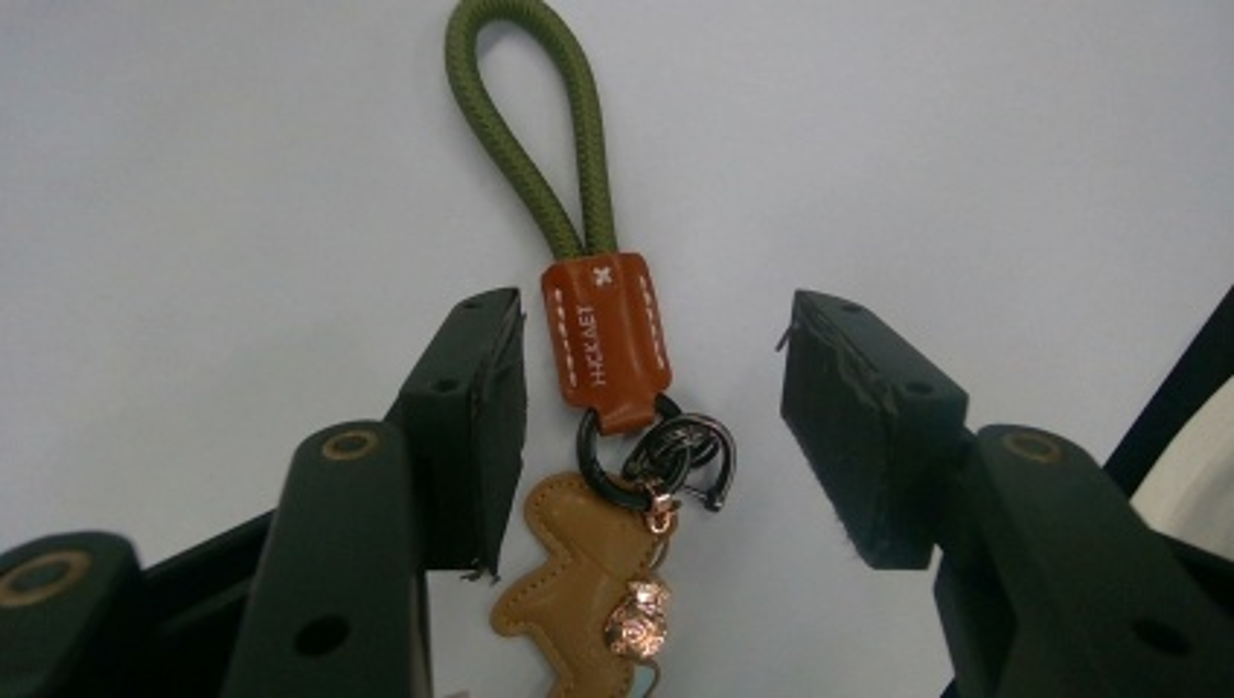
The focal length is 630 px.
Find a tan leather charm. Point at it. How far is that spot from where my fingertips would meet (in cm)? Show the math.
Where the fingertips would meet: pixel (644, 322), depth ≈ 10.8 cm
Tan leather charm: pixel (615, 370), depth ≈ 14.1 cm
Ahead = object depth − fingertip depth = 14.1 − 10.8 = 3.3 cm
Right of the fingertips ≈ -0.5 cm
Down from the fingertips ≈ 0.9 cm
Straight-line distance = √(ahead² + right² + down²) = √(3.3² + (-0.5)² + 0.9²) = 3.5 cm
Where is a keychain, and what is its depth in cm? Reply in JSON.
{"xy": [589, 603], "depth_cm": 14.4}
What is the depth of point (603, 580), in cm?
14.4
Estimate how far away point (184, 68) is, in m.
0.14
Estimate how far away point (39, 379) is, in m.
0.13
